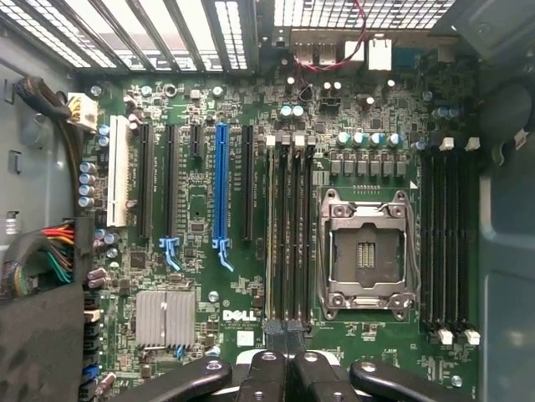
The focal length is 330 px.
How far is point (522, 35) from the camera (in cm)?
19.0
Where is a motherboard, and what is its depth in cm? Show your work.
Location: (309, 200)
Edge pixels: (95, 225), (476, 225)
Size in pixels = 476 - 95 = 381 px
Physical size ≈ 30.7 cm
Distance = focal length * physical size / size in pixels = 330 * 30.7 / 381 = 26.6 cm
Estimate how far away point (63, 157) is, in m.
0.26
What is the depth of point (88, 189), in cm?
25.9
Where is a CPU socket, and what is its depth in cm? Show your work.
Location: (363, 239)
Edge pixels: (366, 309), (367, 201)
Size in pixels = sqrt((367 - 366)^2 + (309 - 201)^2) = 108 px
Physical size ≈ 8.4 cm
Distance = focal length * physical size / size in pixels = 330 * 8.4 / 108 = 25.7 cm
